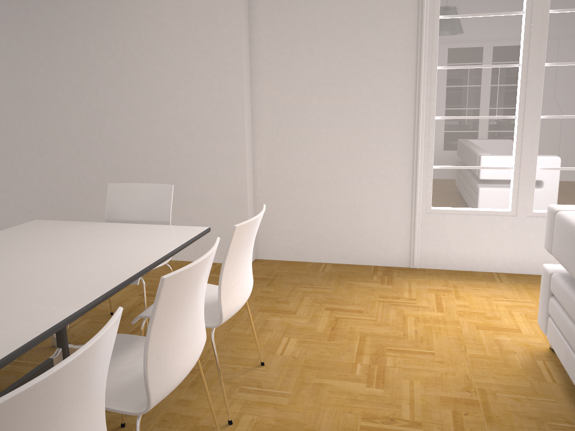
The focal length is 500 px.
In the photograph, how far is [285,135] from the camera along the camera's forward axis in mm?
4444

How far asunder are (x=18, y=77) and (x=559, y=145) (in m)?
4.82

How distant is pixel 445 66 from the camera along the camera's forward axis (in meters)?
4.07

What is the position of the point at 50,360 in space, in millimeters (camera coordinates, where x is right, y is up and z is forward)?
(-1193, -729, 2545)

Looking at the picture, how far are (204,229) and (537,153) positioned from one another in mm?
2773

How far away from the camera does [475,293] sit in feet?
12.6

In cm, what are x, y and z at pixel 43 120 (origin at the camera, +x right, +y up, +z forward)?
(-232, 90, 476)

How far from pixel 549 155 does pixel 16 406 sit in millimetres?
4140

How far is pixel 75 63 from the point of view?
456 cm

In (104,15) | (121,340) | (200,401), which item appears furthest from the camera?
(104,15)

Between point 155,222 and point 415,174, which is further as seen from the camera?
point 415,174

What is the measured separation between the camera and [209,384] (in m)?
2.64

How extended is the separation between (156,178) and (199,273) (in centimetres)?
307

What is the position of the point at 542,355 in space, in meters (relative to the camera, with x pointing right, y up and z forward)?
(1.46, -0.80, 2.89)

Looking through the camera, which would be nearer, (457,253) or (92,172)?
(457,253)

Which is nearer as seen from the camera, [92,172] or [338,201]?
[338,201]

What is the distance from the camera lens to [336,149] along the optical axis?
4.37 m

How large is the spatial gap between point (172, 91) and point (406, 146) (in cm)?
208

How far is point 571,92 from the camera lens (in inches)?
154

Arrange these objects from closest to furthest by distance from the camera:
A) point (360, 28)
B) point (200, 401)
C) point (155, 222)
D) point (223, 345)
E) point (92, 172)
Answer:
1. point (200, 401)
2. point (223, 345)
3. point (155, 222)
4. point (360, 28)
5. point (92, 172)

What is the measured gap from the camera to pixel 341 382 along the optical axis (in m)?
2.65

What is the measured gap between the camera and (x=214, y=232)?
4.60 metres

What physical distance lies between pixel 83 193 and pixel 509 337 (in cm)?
386
